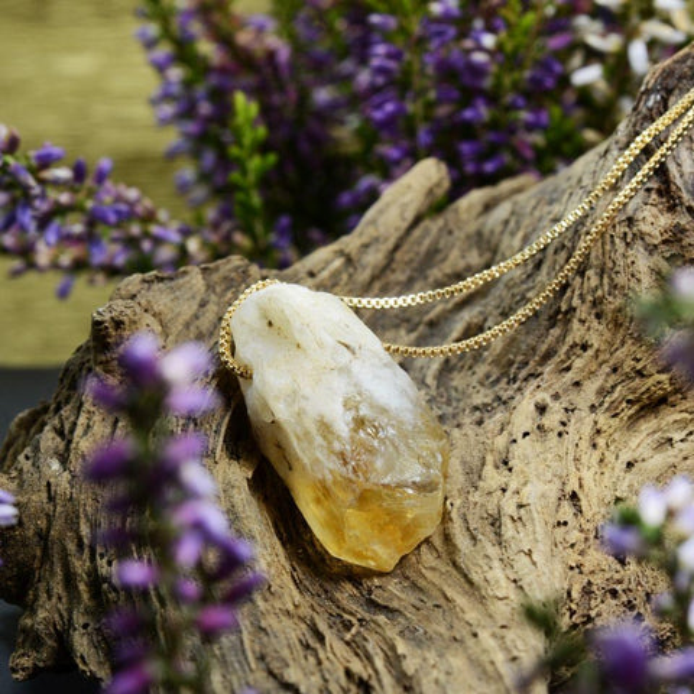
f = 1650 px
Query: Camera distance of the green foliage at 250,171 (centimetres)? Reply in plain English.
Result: 23.6cm or so.
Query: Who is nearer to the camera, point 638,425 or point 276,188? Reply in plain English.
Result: Point 638,425.
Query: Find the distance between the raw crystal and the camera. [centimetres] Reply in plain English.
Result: 17.2cm or so.
